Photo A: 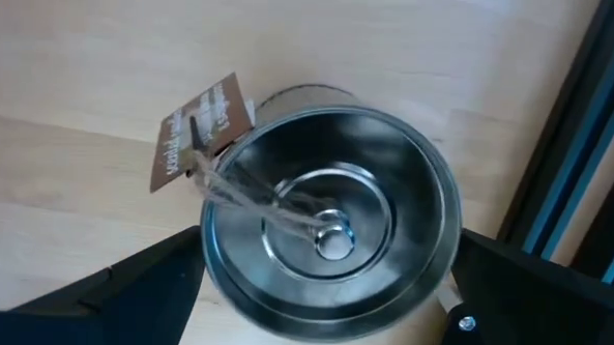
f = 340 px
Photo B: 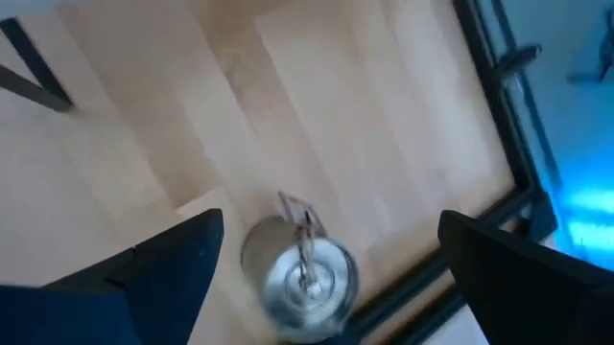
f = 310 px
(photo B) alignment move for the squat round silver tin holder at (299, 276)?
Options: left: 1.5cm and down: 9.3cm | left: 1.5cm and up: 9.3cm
left: 1.5cm and down: 9.3cm

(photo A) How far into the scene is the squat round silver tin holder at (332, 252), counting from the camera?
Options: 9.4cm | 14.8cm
9.4cm

